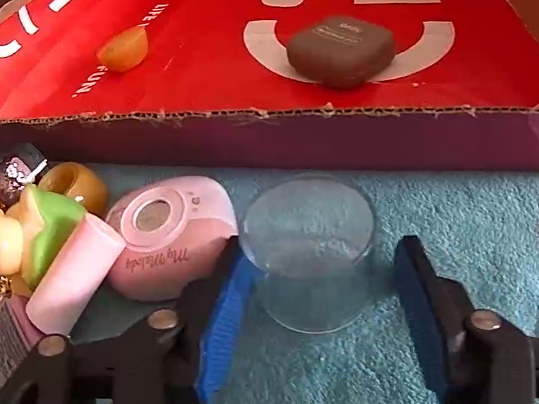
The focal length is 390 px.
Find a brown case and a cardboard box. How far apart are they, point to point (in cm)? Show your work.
Brown case: at (339, 50), depth ≈ 18.9 cm
Cardboard box: at (256, 137), depth ≈ 13.7 cm
Difference across the image ≈ 5.4 cm
Depth difference = 18.9 - 13.7 = 5.2 cm
Total distance = √(difference across the image² + depth difference²) = √(5.4² + 5.2²) = 7.5 cm
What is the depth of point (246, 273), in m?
0.106
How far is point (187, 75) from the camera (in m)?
0.217
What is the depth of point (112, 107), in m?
0.204
